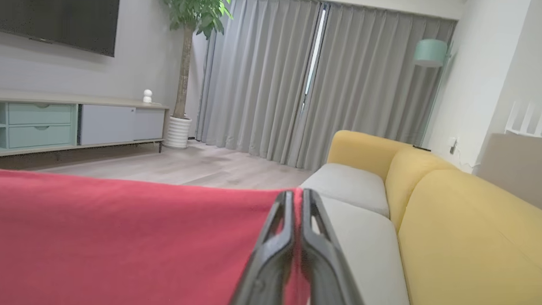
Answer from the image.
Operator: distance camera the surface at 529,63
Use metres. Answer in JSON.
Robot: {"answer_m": 1.285}
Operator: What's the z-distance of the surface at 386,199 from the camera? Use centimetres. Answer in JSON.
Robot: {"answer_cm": 187.8}
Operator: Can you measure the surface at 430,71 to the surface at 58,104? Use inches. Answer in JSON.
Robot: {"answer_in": 136.5}
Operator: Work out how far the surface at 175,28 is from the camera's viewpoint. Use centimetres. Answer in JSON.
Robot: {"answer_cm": 335.9}
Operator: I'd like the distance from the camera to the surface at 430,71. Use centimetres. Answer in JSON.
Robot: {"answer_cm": 312.0}
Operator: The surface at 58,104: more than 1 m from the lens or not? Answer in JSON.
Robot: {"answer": true}
